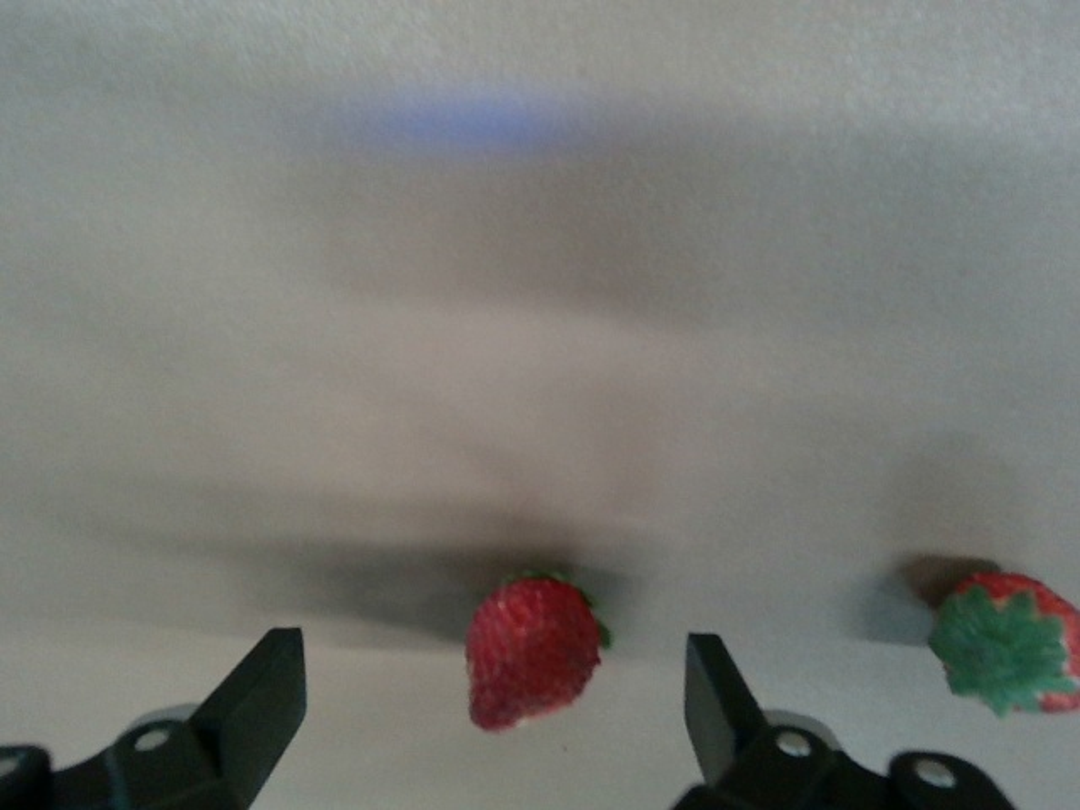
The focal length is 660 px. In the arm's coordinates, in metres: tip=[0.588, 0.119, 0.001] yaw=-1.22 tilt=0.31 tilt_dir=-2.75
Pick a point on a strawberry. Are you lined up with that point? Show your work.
Strawberry: at (1006, 633)
Going straight down, the gripper lands at: (501, 645)
Gap right in the picture: about 0.116 m
Gap up in the picture: about 0.013 m
Picture right, in the arm's axes = (cos(yaw), sin(yaw)) = (cos(-1.22), sin(-1.22)) = (0.344, -0.939)
Picture up, in the arm's axes = (-sin(yaw), cos(yaw)) = (0.939, 0.344)
Move = gap right * picture right + gap up * picture up = 0.116 * (0.344, -0.939) + 0.013 * (0.939, 0.344) = (0.052, -0.104) m
Goal = tip + move = (0.588, 0.119) + (0.052, -0.104) = (0.640, 0.015) m
Length of the move = sqrt(0.052^2 + (-0.104)^2) = 0.116 m
Lined up (within 0.02 m)? 0.116 >= 0.02, so no
